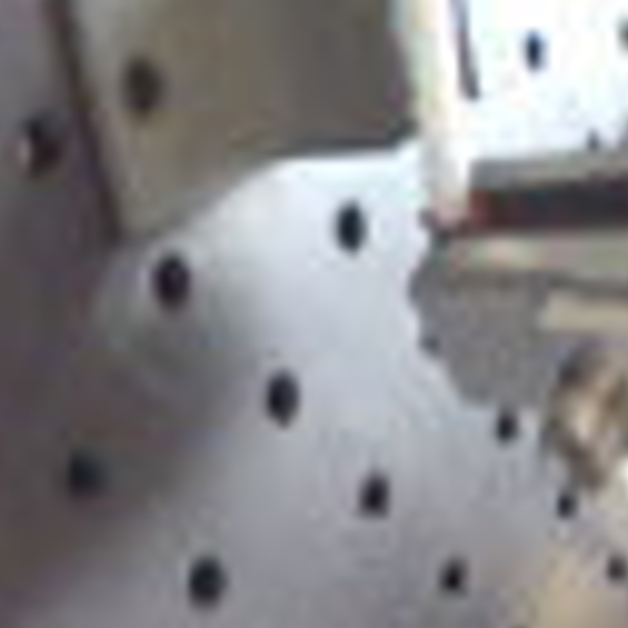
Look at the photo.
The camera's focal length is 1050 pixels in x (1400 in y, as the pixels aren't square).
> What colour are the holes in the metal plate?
The holes look black.
> Which of the spot at pixel [24, 613] and the spot at pixel [294, 433] is at the greater distance from the camera? Reply in plain English.
As for the spot at pixel [24, 613] and the spot at pixel [294, 433], the farther away is the spot at pixel [294, 433].
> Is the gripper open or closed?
Can't tell from this view.
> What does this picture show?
It is a blurry close-up of a metal surface with a grid of dark round holes, with metal parts at the upper left and right and a pale upright strip near the top.
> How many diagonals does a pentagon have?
A pentagon has five diagonals.
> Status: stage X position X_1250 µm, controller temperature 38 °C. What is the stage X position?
The stage X position is X_1250 µm.
